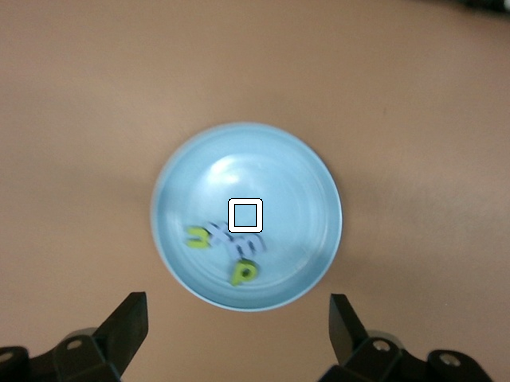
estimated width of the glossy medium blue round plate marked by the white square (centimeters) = 20.0
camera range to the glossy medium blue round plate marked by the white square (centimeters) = 34.4
